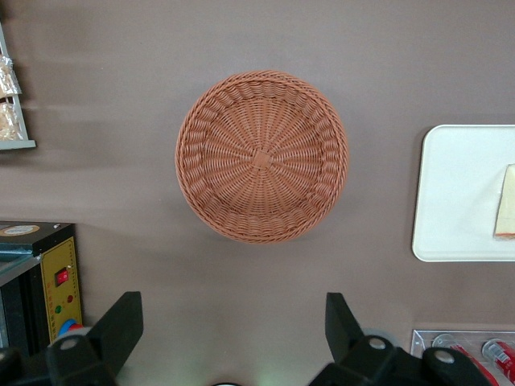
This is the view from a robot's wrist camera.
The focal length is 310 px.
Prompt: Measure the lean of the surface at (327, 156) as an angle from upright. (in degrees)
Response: Roughly 37°

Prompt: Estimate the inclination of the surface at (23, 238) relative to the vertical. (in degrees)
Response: Roughly 1°

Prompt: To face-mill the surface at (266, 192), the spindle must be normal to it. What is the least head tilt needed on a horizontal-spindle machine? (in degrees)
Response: Roughly 89°

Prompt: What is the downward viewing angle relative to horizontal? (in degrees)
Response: Roughly 79°

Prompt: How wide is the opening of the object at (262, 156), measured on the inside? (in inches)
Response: Roughly 11 inches

